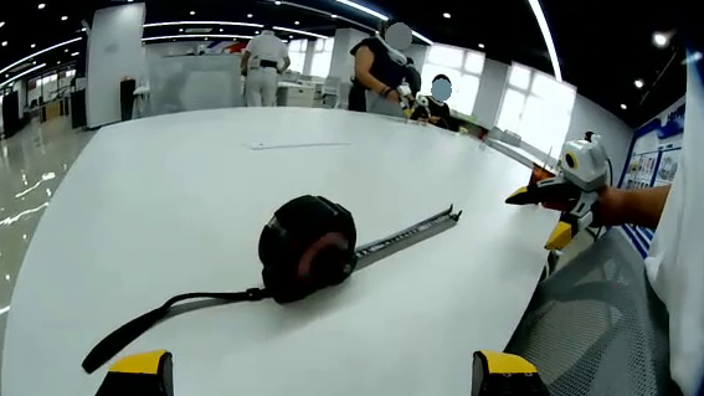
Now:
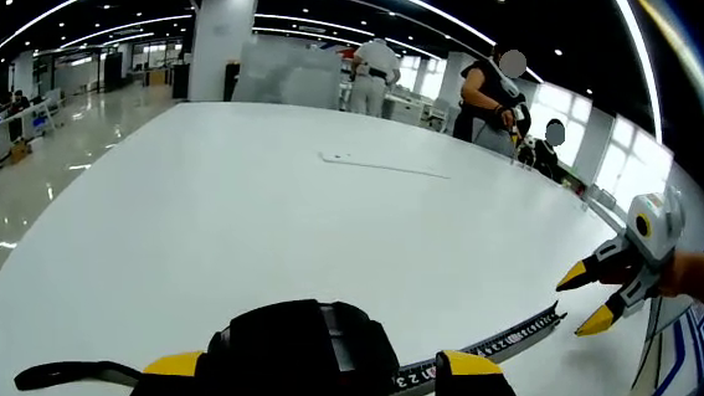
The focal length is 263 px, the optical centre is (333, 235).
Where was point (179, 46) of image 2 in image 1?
[70, 72]
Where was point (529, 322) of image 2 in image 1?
[432, 218]
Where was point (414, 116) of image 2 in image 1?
[307, 97]
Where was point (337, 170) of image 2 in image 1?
[263, 153]
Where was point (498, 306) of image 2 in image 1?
[407, 215]
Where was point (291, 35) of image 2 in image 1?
[178, 39]
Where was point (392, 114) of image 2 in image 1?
[287, 100]
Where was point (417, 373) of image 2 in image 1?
[367, 249]
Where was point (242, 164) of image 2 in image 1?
[190, 163]
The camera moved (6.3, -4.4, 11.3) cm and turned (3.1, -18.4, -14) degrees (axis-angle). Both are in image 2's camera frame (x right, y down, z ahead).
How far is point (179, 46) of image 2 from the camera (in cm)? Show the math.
In image 1: (70, 72)
Lens distortion: too large to triangulate
Depth: about 346.6 cm
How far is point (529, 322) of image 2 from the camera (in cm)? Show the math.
In image 1: (432, 218)
Lens distortion: too large to triangulate
Depth: about 21.1 cm
